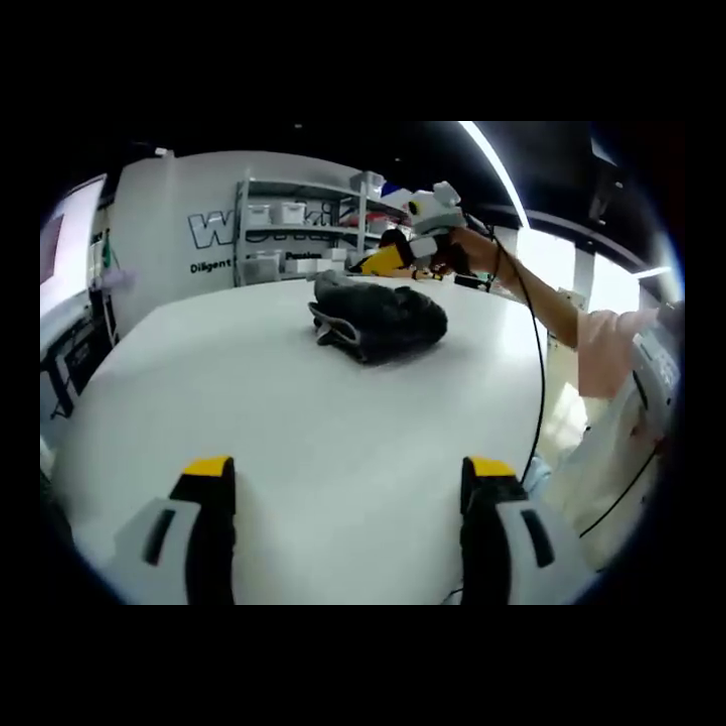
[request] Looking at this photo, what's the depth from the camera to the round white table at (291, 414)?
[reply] 0.170 m or so.
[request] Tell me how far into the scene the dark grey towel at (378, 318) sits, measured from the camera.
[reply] 0.239 m from the camera.
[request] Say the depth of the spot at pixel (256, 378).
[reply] Looks like 0.214 m.
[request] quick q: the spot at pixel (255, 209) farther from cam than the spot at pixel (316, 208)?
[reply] No
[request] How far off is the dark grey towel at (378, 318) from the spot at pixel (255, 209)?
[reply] roughly 2.259 m
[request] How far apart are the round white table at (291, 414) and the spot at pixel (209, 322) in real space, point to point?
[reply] Somewhere around 0.389 m.
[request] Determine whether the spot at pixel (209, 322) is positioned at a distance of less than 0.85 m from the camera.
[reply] Yes
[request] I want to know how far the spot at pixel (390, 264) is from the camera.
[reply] 0.201 m, roughly.
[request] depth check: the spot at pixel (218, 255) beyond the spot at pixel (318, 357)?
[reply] Yes
